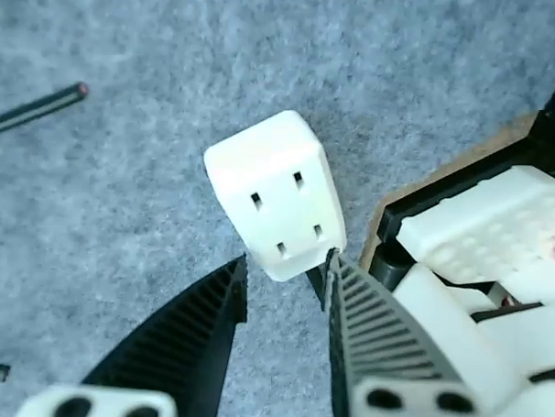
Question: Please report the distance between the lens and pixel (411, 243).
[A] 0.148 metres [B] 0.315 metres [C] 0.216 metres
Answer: [A] 0.148 metres

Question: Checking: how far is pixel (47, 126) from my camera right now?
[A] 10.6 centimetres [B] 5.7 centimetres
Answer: [A] 10.6 centimetres

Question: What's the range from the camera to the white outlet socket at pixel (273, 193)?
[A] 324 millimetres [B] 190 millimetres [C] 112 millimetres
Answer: [C] 112 millimetres

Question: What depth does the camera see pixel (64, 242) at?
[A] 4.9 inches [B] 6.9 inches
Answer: [A] 4.9 inches

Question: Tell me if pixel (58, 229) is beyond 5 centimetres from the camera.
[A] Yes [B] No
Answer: [A] Yes

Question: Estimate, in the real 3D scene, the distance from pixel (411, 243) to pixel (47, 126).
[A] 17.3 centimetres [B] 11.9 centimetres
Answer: [B] 11.9 centimetres

